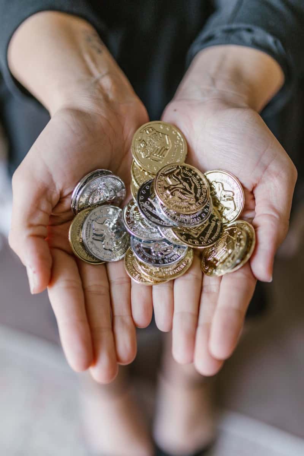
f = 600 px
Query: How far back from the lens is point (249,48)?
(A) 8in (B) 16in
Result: B
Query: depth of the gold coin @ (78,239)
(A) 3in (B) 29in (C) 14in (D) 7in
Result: C
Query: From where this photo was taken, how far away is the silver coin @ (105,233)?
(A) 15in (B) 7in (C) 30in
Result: A
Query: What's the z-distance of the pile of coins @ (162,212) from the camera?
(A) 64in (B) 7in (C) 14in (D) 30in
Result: C
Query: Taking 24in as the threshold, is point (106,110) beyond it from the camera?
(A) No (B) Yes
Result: A
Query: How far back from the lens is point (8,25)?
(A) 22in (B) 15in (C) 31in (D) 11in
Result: B
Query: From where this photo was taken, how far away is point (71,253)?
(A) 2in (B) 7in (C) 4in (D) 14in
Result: D
